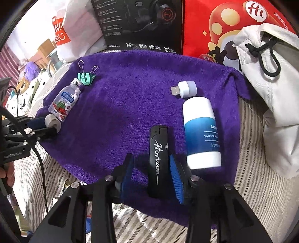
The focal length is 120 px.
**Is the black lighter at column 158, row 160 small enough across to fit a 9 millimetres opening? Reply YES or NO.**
NO

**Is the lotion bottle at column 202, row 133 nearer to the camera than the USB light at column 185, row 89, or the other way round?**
The lotion bottle

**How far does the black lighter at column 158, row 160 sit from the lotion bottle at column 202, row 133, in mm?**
About 52 millimetres

